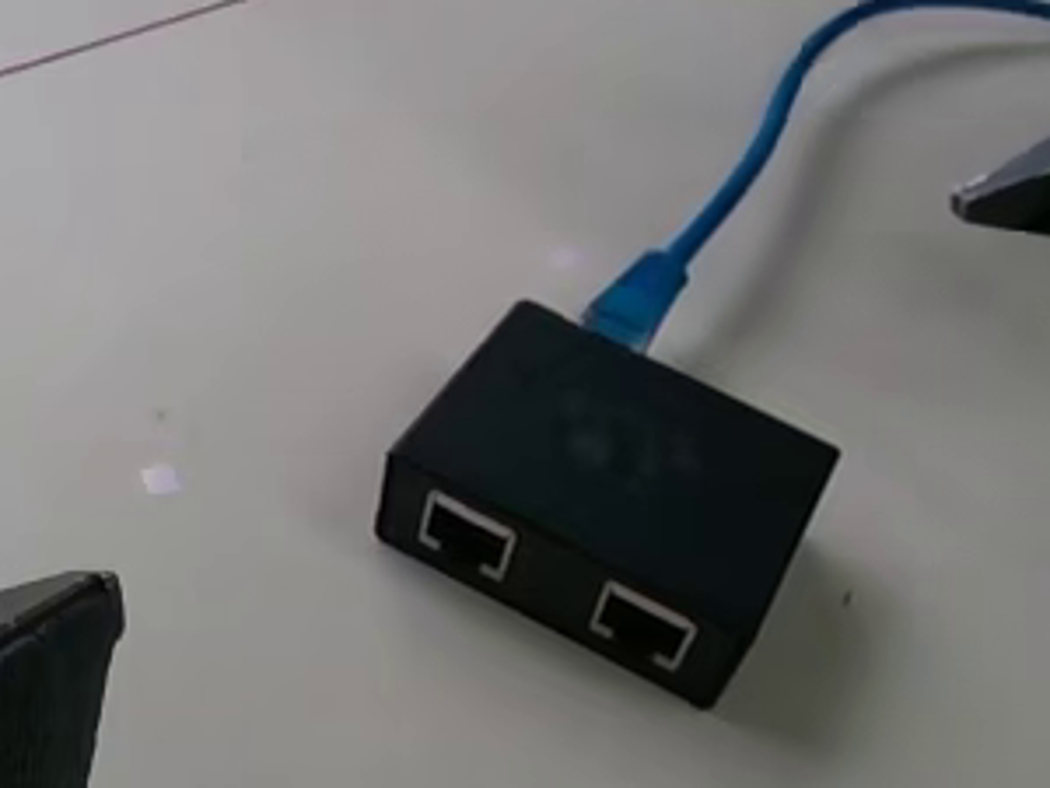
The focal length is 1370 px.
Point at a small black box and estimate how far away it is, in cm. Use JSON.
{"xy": [586, 485], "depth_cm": 20.6}
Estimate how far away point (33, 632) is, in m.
0.086
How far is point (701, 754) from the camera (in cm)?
20.1
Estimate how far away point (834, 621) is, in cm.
22.1
